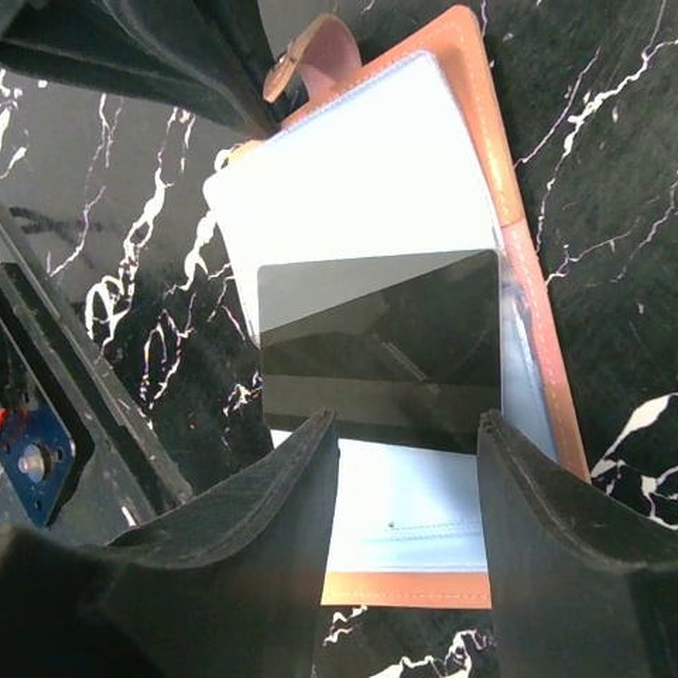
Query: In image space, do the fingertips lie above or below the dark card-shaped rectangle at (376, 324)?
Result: below
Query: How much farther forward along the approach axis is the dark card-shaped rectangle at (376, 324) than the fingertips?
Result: 1.5in
